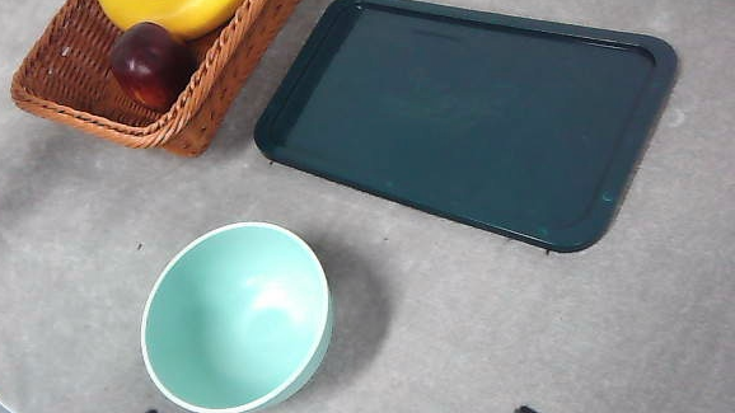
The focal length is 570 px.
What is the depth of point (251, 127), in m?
0.464
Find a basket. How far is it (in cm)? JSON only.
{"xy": [64, 81], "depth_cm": 50.2}
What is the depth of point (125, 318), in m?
0.430
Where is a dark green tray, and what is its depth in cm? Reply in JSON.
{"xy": [504, 125], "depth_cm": 38.9}
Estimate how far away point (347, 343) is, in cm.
36.9
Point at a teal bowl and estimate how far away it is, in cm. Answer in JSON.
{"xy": [235, 322], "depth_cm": 38.6}
